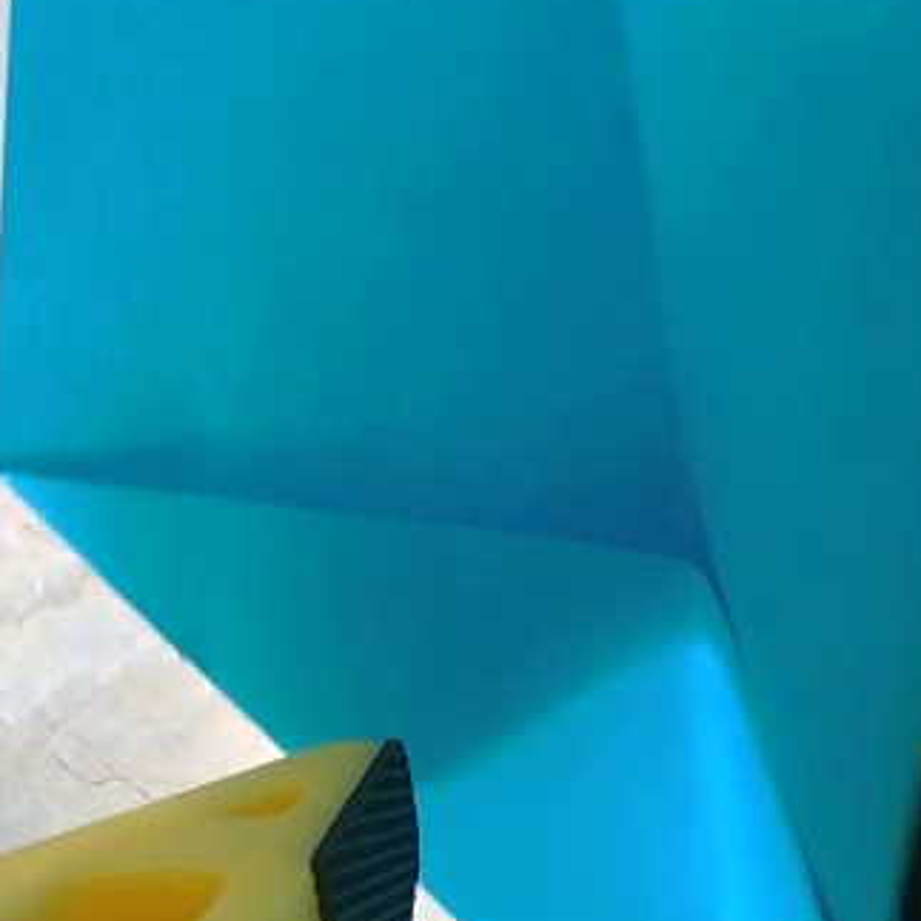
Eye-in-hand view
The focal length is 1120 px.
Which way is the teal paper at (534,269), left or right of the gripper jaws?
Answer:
left
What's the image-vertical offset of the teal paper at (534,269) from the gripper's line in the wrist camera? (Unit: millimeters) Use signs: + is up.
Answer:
+34
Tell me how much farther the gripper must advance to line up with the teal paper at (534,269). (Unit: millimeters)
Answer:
33
